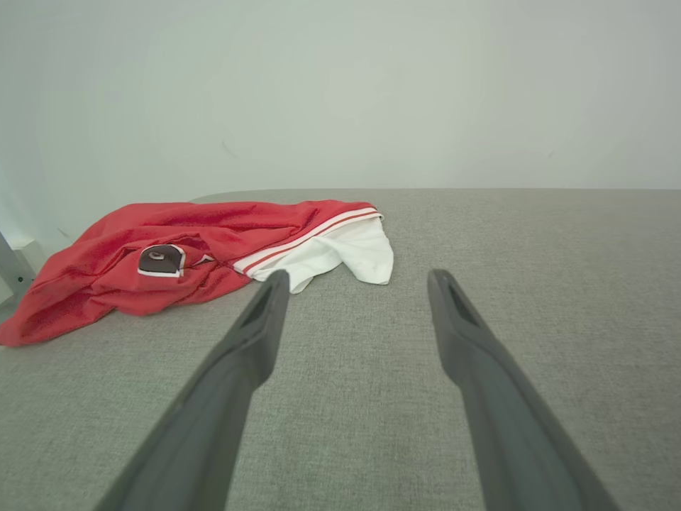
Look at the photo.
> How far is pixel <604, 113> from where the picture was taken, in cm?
54.0 centimeters
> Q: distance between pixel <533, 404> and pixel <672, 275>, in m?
0.306 meters
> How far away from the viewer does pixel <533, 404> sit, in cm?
6.4 centimeters
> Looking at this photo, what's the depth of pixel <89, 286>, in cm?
27.7 centimeters
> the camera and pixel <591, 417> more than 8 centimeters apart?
yes
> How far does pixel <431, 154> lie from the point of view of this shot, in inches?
24.1 inches
